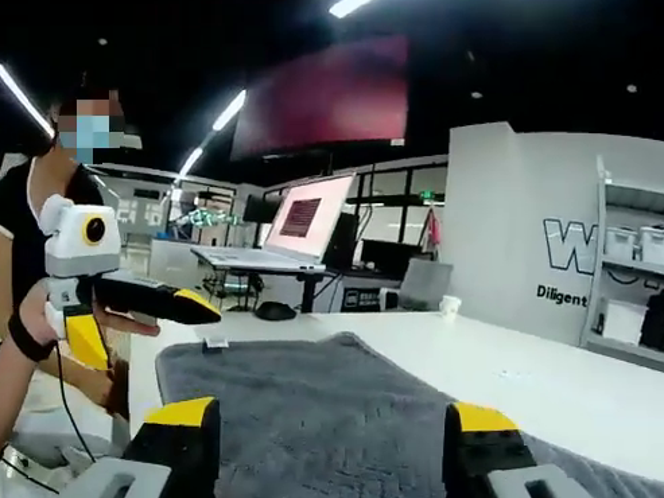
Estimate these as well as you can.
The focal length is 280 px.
nearer of the surface at <426, 415> and the surface at <408, 466>: the surface at <408, 466>
camera depth of the surface at <286, 448>: 176 mm
which farther the surface at <344, 372> vs the surface at <334, 351>: the surface at <334, 351>
greater camera distance (the surface at <497, 318>, the surface at <474, 374>): the surface at <497, 318>
spatial distance the surface at <334, 351> to the surface at <286, 448>: 221 mm
